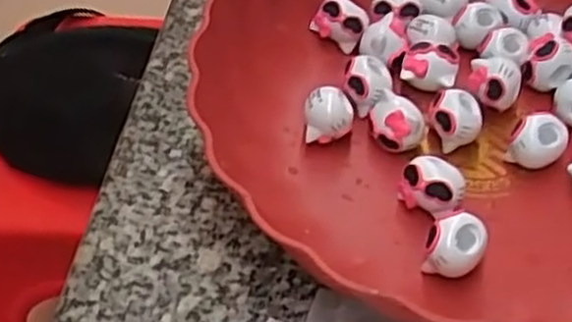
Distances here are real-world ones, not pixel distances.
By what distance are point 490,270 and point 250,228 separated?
9.8 centimetres

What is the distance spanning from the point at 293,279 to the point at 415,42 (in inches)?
5.42

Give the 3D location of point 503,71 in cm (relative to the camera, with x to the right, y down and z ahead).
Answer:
(9.7, -4.0, 33.5)

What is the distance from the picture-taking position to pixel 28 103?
67.9cm

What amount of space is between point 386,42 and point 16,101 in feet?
1.422

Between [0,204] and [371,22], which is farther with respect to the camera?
[0,204]

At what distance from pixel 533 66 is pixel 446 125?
0.186 ft

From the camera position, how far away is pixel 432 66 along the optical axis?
0.350 m

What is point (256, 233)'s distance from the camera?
31.1 centimetres

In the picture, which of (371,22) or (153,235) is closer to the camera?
(153,235)

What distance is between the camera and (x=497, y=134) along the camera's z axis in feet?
1.133

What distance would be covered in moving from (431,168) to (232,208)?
8.4cm

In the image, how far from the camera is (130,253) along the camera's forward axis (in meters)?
0.304

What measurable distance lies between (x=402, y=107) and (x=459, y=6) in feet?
0.286

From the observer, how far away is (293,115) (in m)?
0.351

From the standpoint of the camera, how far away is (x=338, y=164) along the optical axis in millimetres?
334

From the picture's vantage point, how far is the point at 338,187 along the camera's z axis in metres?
0.326

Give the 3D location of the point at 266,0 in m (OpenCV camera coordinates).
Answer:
(-0.009, -0.078, 0.368)

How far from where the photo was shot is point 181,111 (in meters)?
0.355

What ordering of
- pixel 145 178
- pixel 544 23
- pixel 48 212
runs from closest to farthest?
pixel 145 178 < pixel 544 23 < pixel 48 212

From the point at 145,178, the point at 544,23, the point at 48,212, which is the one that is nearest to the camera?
the point at 145,178

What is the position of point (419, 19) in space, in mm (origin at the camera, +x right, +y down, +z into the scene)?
(66, -70, 372)

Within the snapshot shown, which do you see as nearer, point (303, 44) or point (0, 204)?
point (303, 44)
